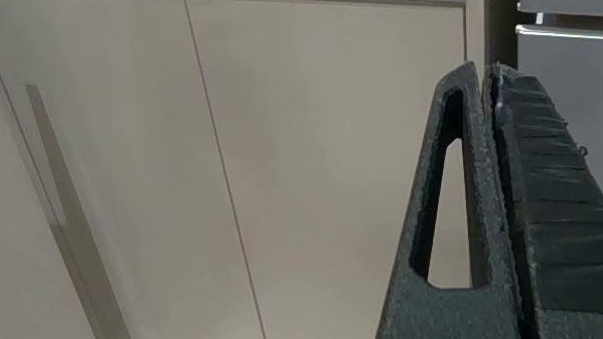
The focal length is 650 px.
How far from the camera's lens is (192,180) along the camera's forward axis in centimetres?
87.4

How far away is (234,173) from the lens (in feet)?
2.744

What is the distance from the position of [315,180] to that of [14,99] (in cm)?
42.8

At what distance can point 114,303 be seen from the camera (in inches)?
43.60

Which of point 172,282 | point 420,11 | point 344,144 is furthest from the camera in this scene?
point 172,282

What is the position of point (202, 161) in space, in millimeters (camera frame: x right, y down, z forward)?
(-118, -12, 848)

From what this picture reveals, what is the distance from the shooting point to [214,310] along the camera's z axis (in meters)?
1.010

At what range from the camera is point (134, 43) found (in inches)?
30.98

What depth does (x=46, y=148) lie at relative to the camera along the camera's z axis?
3.151 feet

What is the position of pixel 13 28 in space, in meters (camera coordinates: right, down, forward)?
(-0.345, -0.175, 0.858)

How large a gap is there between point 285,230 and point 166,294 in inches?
10.79

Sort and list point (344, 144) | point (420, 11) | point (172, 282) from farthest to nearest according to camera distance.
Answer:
point (172, 282)
point (344, 144)
point (420, 11)

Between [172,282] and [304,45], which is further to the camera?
[172,282]

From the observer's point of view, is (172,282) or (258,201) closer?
(258,201)

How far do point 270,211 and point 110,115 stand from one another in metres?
0.234

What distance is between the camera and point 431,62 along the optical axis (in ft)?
2.070

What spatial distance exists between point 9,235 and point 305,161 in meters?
0.386

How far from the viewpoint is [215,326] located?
1.032 metres

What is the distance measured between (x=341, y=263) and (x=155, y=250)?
29.2 cm

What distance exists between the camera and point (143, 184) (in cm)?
92.0

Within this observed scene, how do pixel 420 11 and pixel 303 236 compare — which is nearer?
pixel 420 11

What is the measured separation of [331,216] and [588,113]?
1.231ft

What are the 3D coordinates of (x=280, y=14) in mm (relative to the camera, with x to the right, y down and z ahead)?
(-21, -162, 679)
